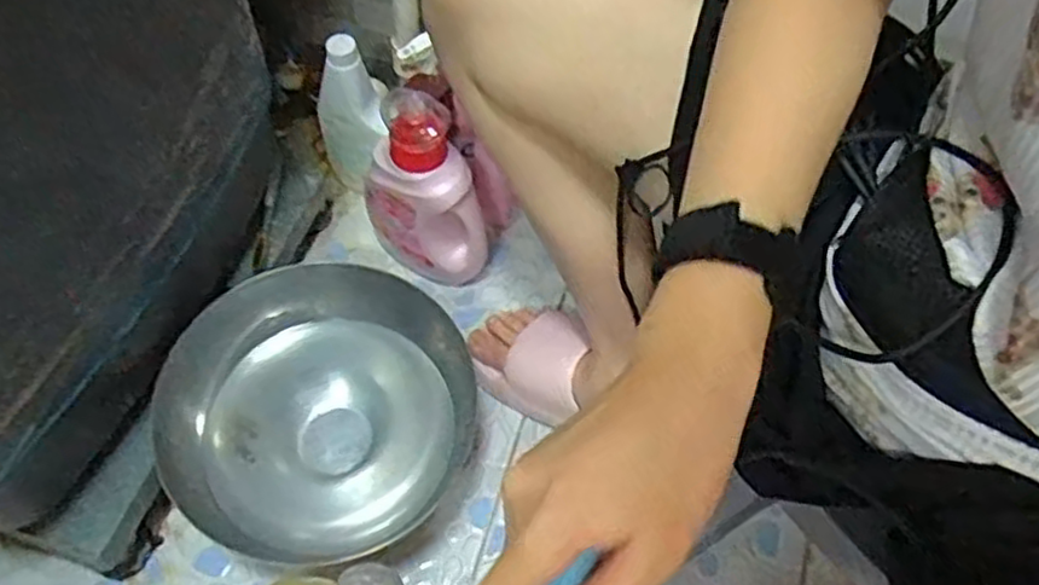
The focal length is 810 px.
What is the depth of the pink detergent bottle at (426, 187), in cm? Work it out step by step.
Edge pixels: (397, 88), (451, 287)
Actual size ≈ 20.7 cm
Size in the image = √((451 - 397)² + (287 - 88)²) = 206 px
Distance = focal length × actual size / size in the image = 810 × 20.7 / 206 = 81.4 cm
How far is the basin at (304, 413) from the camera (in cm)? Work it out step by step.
Edge pixels: (151, 419), (477, 419)
Actual size ≈ 30.7 cm
Size in the image = 477 - 151 = 326 px
Distance = focal length × actual size / size in the image = 810 × 30.7 / 326 = 76.3 cm
